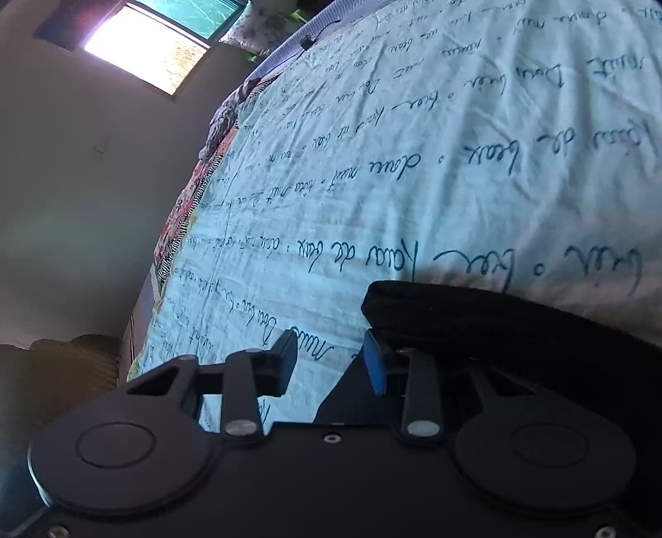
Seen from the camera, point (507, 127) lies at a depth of 14 centimetres.
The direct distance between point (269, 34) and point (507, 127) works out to 240 centimetres.
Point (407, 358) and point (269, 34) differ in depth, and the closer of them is point (407, 358).
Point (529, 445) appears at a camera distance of 5 centimetres.
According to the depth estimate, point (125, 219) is 185 centimetres from the camera.
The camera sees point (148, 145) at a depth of 182 centimetres.
